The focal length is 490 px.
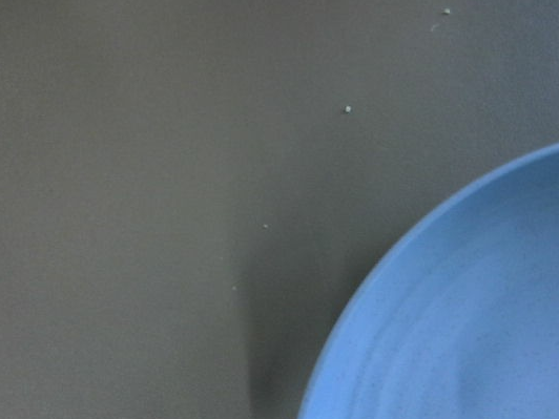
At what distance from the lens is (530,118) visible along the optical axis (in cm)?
17.2

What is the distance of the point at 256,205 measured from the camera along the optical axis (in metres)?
0.172

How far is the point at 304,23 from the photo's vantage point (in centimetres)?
17.0

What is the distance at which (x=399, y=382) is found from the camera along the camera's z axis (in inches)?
6.46

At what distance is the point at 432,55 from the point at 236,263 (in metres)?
0.101

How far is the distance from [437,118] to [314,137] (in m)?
0.045

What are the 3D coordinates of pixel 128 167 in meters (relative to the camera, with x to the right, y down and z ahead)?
(-0.052, -0.015, 0.171)

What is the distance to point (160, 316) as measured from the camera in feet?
0.568

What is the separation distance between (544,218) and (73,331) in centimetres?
16.7

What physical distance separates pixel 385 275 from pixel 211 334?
65 millimetres

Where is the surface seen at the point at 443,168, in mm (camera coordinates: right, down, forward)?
(59, -15, 172)

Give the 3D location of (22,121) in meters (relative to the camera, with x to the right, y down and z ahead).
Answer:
(-0.088, -0.030, 0.170)

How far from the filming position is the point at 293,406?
17.4 cm

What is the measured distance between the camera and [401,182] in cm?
17.2

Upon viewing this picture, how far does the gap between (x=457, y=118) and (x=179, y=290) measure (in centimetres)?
11.6

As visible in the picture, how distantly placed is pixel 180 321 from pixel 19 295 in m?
0.056

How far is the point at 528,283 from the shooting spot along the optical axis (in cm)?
16.6

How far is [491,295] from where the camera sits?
0.166 meters
